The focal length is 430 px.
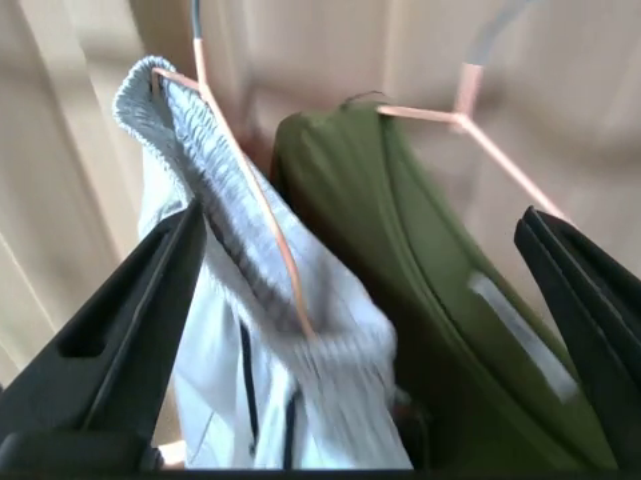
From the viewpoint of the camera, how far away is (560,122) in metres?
0.359

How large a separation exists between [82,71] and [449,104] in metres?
0.354

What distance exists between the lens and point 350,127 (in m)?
0.262

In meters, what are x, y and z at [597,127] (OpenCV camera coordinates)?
(0.229, -0.093, 0.349)

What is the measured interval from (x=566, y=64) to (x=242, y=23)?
0.265 metres

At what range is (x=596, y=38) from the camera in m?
0.313

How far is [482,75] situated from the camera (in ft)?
1.174

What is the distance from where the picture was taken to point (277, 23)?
1.215 feet

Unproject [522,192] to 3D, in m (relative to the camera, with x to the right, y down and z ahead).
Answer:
(0.191, -0.045, 0.404)

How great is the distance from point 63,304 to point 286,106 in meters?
0.603

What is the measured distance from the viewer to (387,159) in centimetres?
24.6

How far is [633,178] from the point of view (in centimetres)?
36.3

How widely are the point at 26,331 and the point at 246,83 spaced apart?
25.57 inches

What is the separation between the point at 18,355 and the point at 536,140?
35.16 inches

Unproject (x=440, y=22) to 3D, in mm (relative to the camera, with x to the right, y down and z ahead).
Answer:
(94, -172, 337)

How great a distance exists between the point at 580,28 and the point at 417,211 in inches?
8.26

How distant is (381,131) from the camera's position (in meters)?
0.242

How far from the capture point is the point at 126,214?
0.570 m
